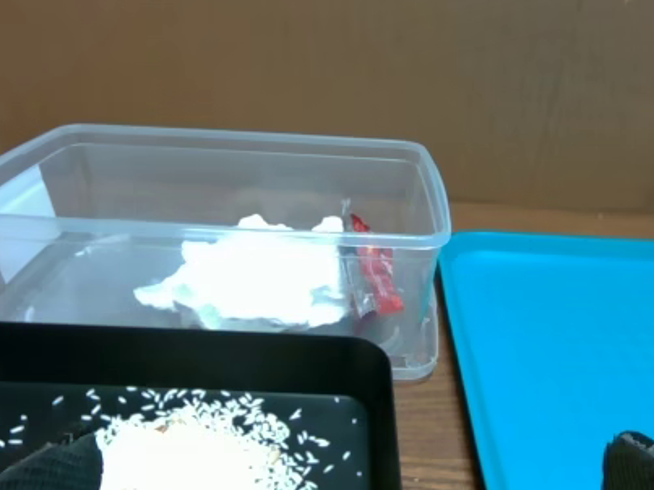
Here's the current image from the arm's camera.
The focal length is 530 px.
**Question:** Now find how far the red wrapper at (370, 276) is from the crumpled napkin at (253, 276). Tell me briefly.
**Answer:** The distance is about 2.8 inches.

**Question:** Distance of the crumpled napkin at (253, 276) from the lens? Tell me briefly.
**Answer:** Roughly 12.9 inches from the viewpoint.

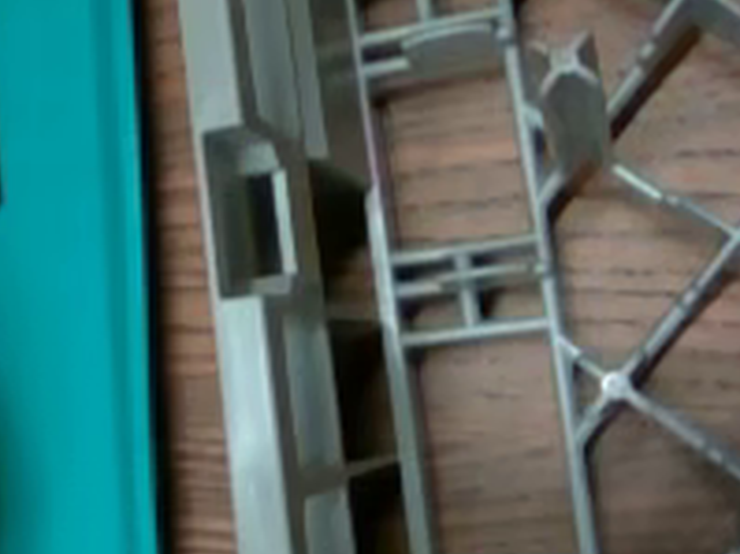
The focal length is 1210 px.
**Question:** Now find how far pixel (336, 258) is from pixel (27, 13). Tell me briefly.
**Answer:** The distance is about 4.6 inches.

**Question:** Distance of pixel (27, 13) from the lens? Tell me briefly.
**Answer:** Roughly 12.8 inches from the viewpoint.

